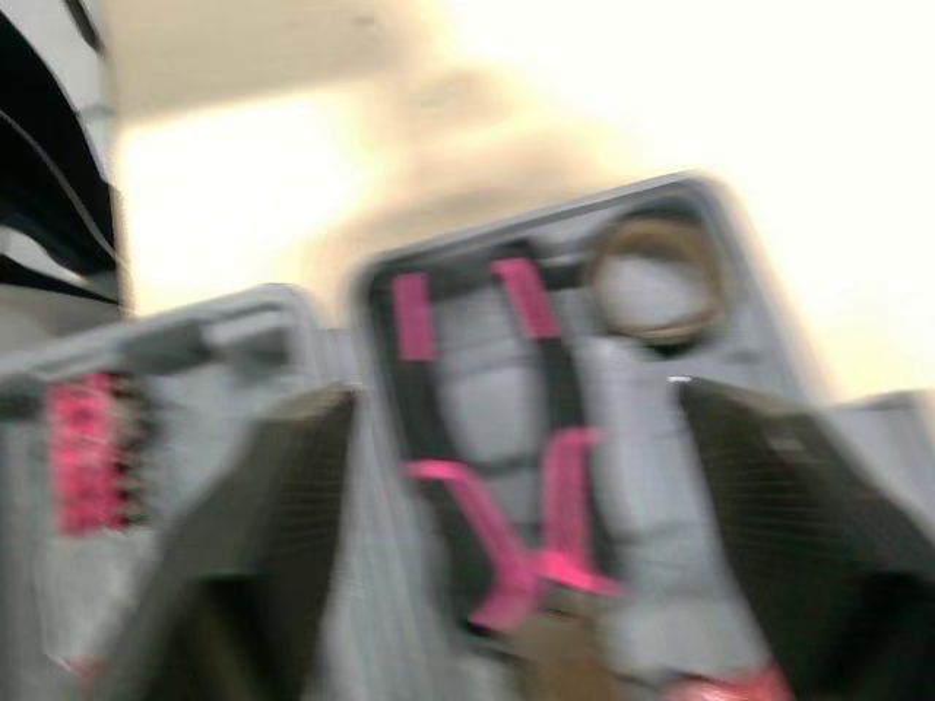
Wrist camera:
The span of the dark tape roll at (682,240) from edge to edge is 1.6 in.
